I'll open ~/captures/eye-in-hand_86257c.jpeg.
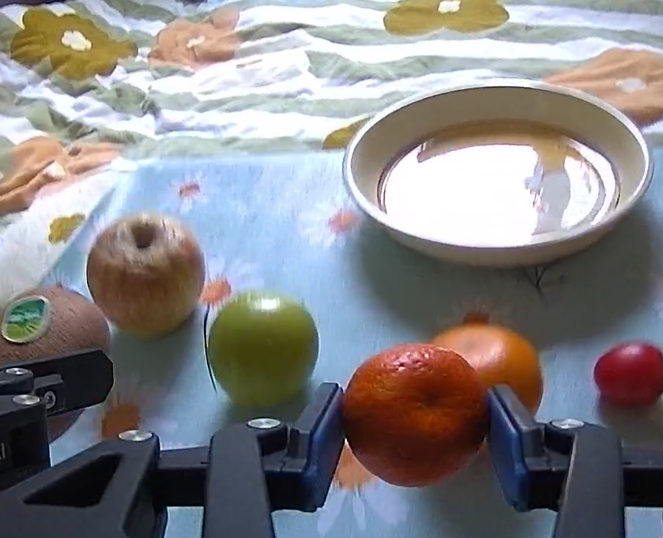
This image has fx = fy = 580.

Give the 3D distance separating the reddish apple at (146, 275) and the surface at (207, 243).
4.0 in
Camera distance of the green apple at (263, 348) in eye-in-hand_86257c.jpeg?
10.6 in
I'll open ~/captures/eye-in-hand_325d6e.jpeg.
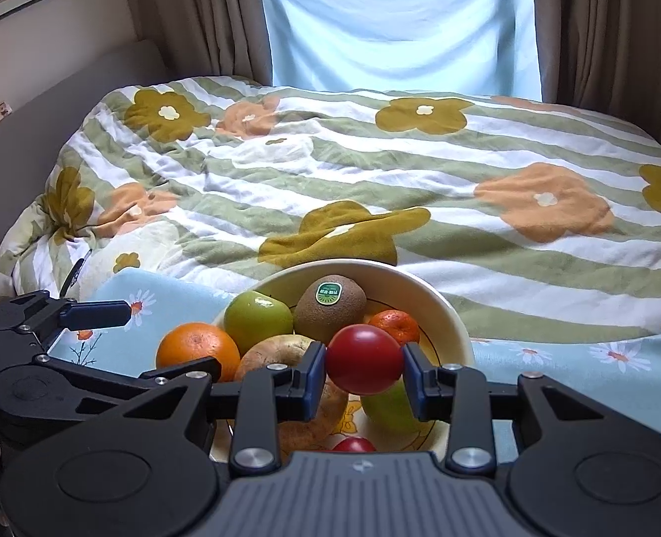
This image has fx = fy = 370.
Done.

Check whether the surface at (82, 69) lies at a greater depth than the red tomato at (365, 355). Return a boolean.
true
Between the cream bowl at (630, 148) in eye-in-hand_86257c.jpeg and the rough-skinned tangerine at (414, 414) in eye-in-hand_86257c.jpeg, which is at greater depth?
the cream bowl
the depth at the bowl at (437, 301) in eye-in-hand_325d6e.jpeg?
10.3 in
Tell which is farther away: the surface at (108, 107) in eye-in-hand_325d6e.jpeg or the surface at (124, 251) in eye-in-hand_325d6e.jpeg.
the surface at (108, 107) in eye-in-hand_325d6e.jpeg
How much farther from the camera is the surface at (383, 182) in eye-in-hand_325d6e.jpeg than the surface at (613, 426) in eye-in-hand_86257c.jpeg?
21.0 in
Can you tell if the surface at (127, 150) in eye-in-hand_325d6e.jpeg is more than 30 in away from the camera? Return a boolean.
true
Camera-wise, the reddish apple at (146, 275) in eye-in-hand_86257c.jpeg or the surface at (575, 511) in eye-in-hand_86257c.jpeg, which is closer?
the surface at (575, 511) in eye-in-hand_86257c.jpeg
